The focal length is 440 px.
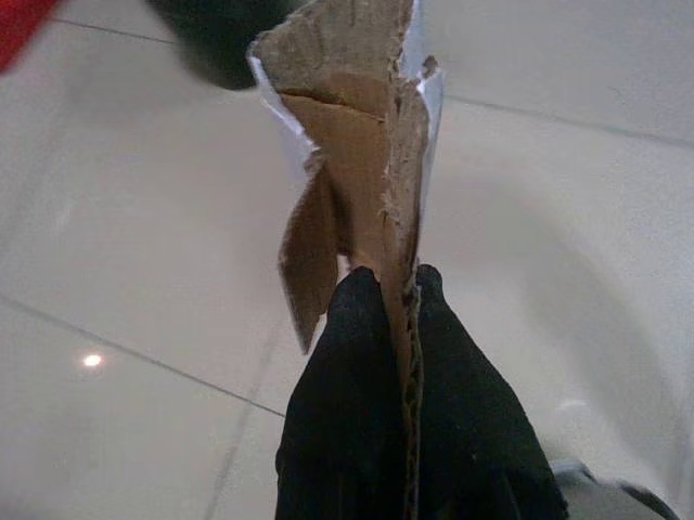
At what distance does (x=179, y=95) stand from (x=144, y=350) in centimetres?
44.9

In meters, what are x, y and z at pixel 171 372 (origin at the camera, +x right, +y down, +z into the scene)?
(-0.257, 0.164, 0.631)

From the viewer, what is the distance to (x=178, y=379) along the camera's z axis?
62.5cm

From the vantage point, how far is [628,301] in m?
0.539

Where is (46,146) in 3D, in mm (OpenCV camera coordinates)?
(-547, -201, 787)

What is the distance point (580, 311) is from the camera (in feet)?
1.787

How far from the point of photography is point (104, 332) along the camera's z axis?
0.690m

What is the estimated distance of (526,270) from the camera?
566 mm

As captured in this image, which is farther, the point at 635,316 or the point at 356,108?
the point at 635,316

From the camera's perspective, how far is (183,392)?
2.021 feet

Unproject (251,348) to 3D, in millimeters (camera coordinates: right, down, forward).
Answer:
(-138, 126, 614)

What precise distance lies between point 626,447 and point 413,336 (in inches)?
22.45

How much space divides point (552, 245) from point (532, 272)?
0.145 ft

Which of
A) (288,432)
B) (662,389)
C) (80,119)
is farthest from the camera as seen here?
(80,119)

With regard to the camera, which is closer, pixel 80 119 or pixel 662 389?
pixel 662 389

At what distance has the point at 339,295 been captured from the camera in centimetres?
8.4

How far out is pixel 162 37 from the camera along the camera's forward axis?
0.809m

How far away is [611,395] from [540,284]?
0.499 ft

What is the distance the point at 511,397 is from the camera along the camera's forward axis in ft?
0.218

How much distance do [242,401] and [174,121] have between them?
1.649 feet

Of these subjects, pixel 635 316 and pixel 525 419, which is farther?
pixel 635 316

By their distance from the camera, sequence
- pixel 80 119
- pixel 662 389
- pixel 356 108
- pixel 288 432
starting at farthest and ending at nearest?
pixel 80 119, pixel 662 389, pixel 356 108, pixel 288 432

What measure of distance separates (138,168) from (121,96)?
0.142 meters
